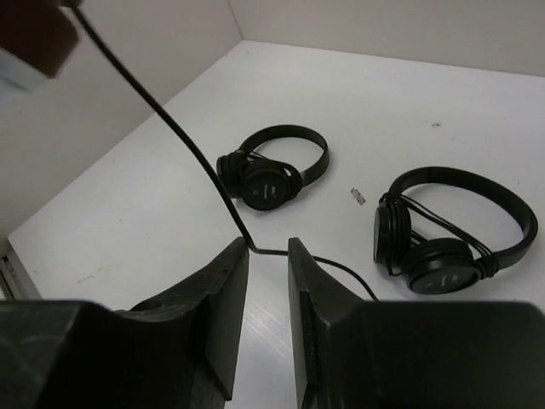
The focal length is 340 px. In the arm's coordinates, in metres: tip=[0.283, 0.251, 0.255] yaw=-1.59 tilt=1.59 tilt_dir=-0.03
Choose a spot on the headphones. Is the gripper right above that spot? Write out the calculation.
Headphones: at (266, 182)
Going straight down, the gripper lands at: (350, 378)
Error right in the picture ≈ -0.073 m
Error up in the picture ≈ 0.231 m
Picture right, in the arm's axes = (cos(yaw), sin(yaw)) = (cos(-1.59), sin(-1.59)) = (-0.019, -1.000)
Picture up, in the arm's axes = (-sin(yaw), cos(yaw)) = (1.000, -0.019)
Move = error right × picture right + error up × picture up = -0.073 × (-0.019, -1.000) + 0.231 × (1.000, -0.019) = (0.232, 0.069) m
Goal = tip + move = (0.283, 0.251) + (0.232, 0.069) = (0.515, 0.320) m
Distance to move = √(0.232² + 0.069²) = 0.242 m
Lined up (within 0.02 m)? 0.242 ≥ 0.02, so no
